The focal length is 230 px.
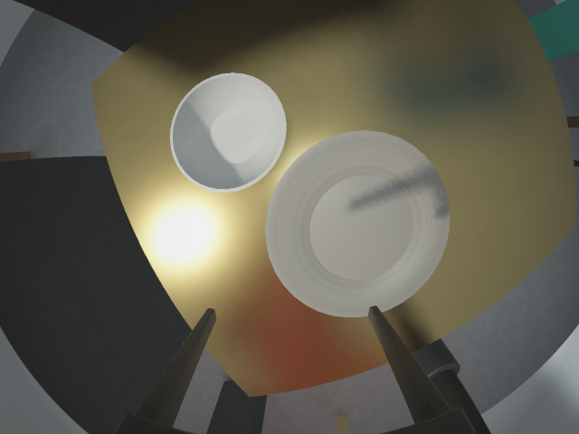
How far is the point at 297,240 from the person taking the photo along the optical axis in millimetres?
234

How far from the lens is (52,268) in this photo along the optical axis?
0.25 m

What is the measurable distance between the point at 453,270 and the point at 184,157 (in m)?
0.35

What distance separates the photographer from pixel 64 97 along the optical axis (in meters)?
1.02

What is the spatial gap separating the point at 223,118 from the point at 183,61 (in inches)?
3.91

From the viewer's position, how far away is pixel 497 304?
122.7 centimetres

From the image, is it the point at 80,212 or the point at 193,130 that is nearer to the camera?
the point at 193,130

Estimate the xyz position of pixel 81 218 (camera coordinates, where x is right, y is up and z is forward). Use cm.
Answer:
(-46.4, -0.3, 35.7)

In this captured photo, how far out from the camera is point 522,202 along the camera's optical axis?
21.6 centimetres

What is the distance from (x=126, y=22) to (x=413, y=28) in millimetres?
495

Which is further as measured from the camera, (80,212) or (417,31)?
(80,212)

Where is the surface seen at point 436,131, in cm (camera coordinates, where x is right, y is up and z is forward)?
(16.8, 9.8, 20.9)

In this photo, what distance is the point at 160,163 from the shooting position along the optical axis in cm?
23.1

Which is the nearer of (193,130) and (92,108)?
(193,130)

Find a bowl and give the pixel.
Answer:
(228,132)

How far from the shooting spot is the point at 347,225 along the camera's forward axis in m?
0.23

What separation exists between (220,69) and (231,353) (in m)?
0.38

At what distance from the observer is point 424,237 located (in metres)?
0.23

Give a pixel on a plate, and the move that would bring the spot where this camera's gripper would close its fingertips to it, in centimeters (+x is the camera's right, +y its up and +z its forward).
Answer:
(357, 223), offset (7.0, 5.1, 10.9)
